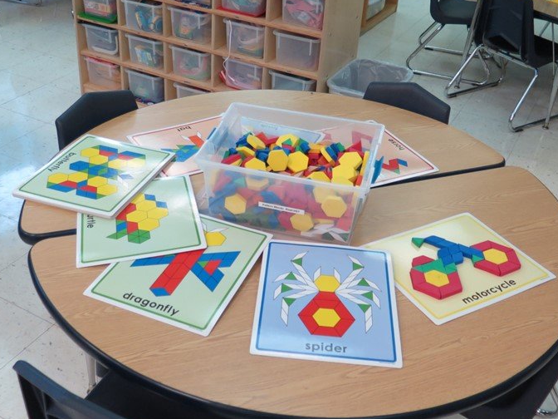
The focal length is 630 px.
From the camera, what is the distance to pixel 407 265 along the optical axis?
1.64m

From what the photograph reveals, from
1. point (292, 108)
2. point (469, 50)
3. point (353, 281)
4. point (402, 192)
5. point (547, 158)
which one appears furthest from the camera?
point (469, 50)

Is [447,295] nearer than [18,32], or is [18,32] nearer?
[447,295]

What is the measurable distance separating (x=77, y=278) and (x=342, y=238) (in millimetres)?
694

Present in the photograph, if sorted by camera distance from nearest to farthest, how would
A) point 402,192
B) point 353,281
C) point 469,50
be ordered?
point 353,281
point 402,192
point 469,50

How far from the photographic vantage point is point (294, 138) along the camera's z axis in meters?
1.90

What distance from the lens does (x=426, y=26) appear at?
5.57m

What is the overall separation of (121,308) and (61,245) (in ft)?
1.01

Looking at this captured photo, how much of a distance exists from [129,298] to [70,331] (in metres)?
0.15

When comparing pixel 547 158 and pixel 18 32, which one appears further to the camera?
pixel 18 32

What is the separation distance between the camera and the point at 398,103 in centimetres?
256

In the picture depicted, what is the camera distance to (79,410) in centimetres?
119

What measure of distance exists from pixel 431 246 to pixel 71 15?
4704mm

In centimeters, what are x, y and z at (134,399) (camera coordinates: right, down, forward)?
(-38, 49, 164)

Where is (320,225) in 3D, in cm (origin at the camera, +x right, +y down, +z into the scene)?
(11, 4, 169)

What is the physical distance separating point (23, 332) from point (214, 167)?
1219 millimetres

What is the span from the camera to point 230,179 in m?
1.70

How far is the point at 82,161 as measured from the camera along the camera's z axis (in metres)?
1.98

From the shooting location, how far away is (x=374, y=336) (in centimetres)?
142

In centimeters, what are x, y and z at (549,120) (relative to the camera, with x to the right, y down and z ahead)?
(175, -58, 408)

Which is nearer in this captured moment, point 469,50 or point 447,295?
point 447,295

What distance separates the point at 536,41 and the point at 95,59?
284 centimetres

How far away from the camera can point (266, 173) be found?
1634mm
